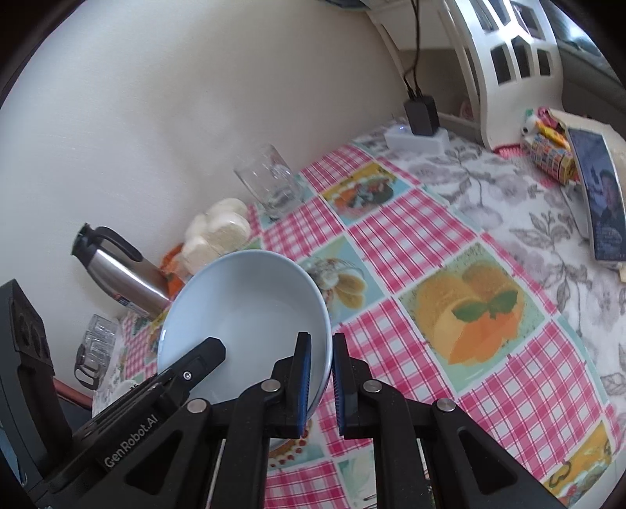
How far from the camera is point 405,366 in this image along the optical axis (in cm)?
19.7

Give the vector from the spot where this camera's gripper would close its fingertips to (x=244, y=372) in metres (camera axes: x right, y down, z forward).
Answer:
(-0.050, 0.027, 0.016)

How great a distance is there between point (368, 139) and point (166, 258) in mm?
535

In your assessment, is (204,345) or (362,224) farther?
(362,224)

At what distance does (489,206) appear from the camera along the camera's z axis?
236 millimetres

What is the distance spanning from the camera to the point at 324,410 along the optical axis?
8.23 inches

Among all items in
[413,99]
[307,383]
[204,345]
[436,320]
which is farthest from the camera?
[413,99]

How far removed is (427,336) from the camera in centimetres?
20.2

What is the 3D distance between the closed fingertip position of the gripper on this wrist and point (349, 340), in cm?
11.8

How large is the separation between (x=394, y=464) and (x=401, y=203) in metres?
0.315

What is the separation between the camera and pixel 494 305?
0.596 feet

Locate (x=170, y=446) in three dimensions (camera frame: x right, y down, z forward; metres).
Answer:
(-0.044, 0.051, 0.048)

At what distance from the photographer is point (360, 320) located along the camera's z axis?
24.5 cm

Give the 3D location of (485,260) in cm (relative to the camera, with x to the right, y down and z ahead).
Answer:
(17.6, -1.6, 20.7)

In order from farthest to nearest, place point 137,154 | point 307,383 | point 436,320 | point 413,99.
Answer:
point 137,154 > point 413,99 > point 436,320 > point 307,383

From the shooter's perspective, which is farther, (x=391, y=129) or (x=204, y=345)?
(x=391, y=129)

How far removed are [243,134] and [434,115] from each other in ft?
1.252

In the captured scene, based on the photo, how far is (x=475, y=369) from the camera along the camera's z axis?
0.163 m

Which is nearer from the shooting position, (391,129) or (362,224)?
(362,224)

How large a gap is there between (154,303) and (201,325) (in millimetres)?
424

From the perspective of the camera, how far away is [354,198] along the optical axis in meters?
0.355

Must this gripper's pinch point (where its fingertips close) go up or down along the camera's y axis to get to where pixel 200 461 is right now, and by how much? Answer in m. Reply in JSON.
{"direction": "down", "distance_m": 0.016}

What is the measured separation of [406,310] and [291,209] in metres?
0.282

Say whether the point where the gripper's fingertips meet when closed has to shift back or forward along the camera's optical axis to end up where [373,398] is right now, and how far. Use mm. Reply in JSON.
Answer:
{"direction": "back", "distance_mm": 58}

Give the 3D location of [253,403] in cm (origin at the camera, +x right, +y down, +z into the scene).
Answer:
(-2.1, 4.1, 6.7)

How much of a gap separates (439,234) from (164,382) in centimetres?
29.0

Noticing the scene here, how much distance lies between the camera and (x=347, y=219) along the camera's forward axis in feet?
1.099
